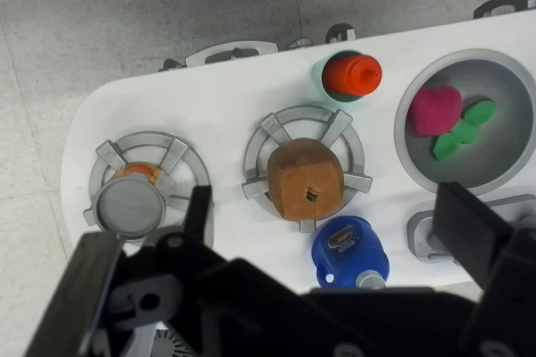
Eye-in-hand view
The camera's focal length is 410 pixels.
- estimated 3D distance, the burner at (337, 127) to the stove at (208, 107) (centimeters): 14.0
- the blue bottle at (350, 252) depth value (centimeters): 39.9
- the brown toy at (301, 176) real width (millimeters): 76
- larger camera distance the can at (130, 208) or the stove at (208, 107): stove
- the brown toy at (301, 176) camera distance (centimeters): 39.0
